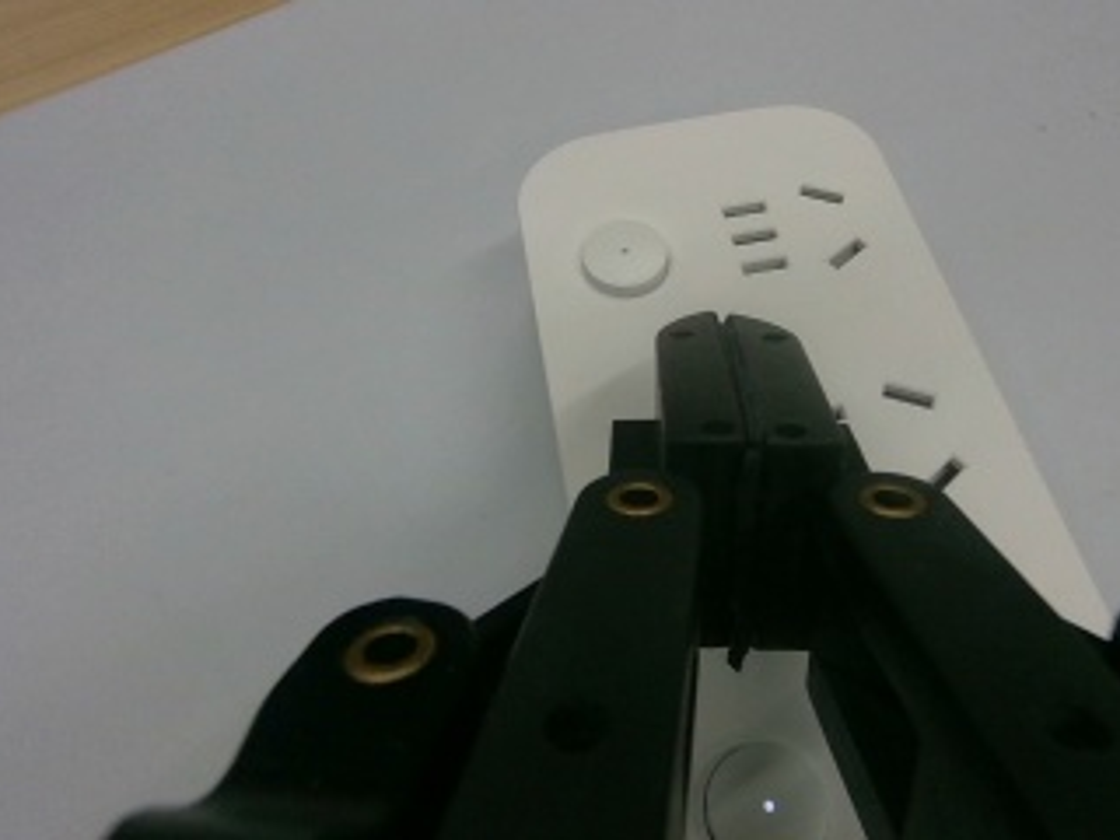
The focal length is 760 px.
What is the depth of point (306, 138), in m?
0.190
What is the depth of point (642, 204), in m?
0.137
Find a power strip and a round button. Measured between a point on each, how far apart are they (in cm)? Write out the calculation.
Power strip: at (726, 215), depth: about 13.6 cm
Round button: at (624, 253), depth: about 13.0 cm
Difference across the image: about 2.0 cm
Depth difference = 13.6 - 13.0 = 0.6 cm
Straight-line distance = sqrt(difference across the image^2 + depth difference^2) = sqrt(2.0^2 + 0.6^2) = 2.1 cm
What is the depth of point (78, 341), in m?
0.161
